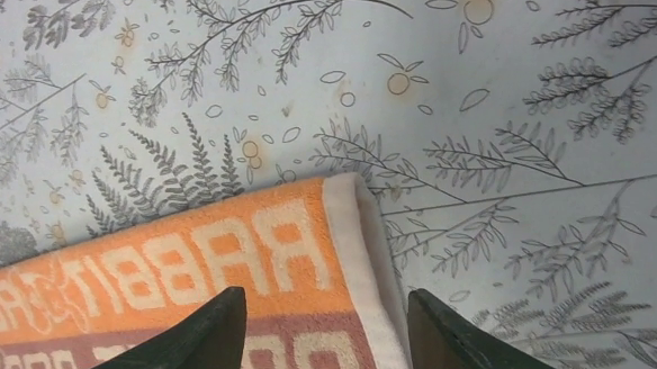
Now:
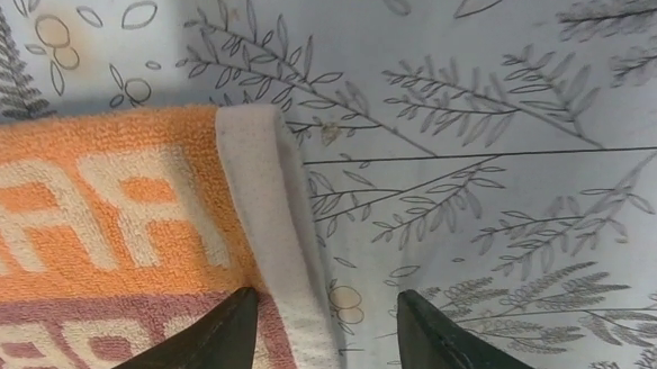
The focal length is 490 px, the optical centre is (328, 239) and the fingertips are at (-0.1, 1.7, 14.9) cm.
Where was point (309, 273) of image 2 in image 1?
[379, 289]
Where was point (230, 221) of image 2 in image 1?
[329, 252]
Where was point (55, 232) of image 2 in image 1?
[238, 268]
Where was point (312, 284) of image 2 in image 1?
[382, 299]
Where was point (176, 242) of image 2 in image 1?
[301, 272]
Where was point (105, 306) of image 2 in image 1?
[260, 324]
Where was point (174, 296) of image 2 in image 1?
[300, 315]
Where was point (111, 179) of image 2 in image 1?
[268, 227]
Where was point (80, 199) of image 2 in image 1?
[252, 244]
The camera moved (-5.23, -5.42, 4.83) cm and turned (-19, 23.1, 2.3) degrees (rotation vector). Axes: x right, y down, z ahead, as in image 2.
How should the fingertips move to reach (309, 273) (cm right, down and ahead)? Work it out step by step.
Same point in image 1: (379, 289)
Lens distortion: small
Without the rotation = (379, 289) rotated by (19, -23.1, -2.3) degrees = (172, 123)
Disparity in y = 123 - 273 = -150 px
Pixels from centre = 123 - 239 = -116 px
Depth = (focal length × move down - pixels from centre × move ahead) / disparity = (490 × (-5.42) - (-116) × 4.83) / (-150) = (-2655.8 - (-560.28)) / (-150) = -2095.52 / (-150) = 14.0 cm
Right of the camera = (x - centre x) × depth / focal length = (309 - 328) × 14.0 / 490 = -0.5 cm
Down from the camera = (y - centre y) × depth / focal length = (273 - 239) × 14.0 / 490 = 1.0 cm
Offset = (right, down, depth) - fingertips = (-0.5, 1.0, 14.0) - (-0.1, 1.7, 14.9) = (-0.4, -0.7, -0.9) cm
Would closing now pinch that exact spot? maybe
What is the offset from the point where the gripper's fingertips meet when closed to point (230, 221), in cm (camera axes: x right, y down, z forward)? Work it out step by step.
Same point in image 1: (329, 252)
Lens distortion: small
Without the rotation = (329, 252) rotated by (19, -23.1, -2.3) degrees = (110, 80)
Disparity in y = 80 - 221 = -141 px
Pixels from centre = 80 - 239 = -159 px
Depth = (focal length × move down - pixels from centre × move ahead) / disparity = (490 × (-5.42) - (-159) × 4.83) / (-141) = (-2655.8 - (-767.97)) / (-141) = -1887.83 / (-141) = 13.4 cm
Right of the camera = (x - centre x) × depth / focal length = (230 - 328) × 13.4 / 490 = -2.7 cm
Down from the camera = (y - centre y) × depth / focal length = (221 - 239) × 13.4 / 490 = -0.5 cm
Offset = (right, down, depth) - fingertips = (-2.7, -0.5, 13.4) - (-0.1, 1.7, 14.9) = (-2.6, -2.2, -1.5) cm
Would closing now pinch that exact spot? no
